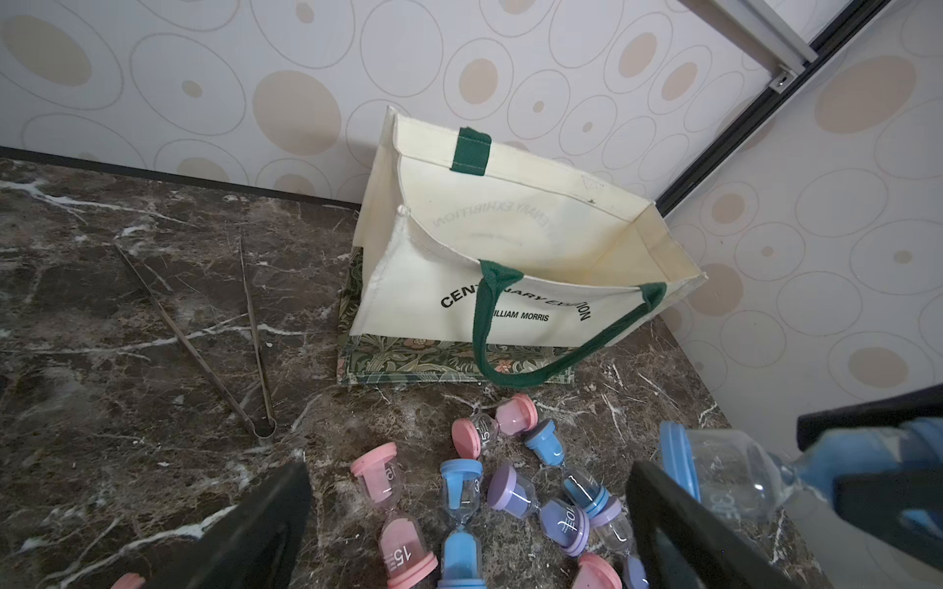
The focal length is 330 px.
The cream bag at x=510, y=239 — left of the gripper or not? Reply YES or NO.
NO.

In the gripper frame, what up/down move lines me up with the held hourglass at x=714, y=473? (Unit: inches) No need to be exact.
Down 2 in.

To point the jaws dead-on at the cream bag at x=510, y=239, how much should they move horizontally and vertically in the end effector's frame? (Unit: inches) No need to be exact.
Right 2 in, then down 2 in.

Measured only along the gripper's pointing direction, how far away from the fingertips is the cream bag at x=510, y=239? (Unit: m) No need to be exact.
0.35 m.

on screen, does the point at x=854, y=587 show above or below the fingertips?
Below.

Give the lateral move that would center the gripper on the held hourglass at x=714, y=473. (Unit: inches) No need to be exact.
Right 4 in.

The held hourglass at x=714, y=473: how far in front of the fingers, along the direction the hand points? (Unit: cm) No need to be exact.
4 cm.

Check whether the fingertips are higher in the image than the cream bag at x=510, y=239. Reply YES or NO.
NO.

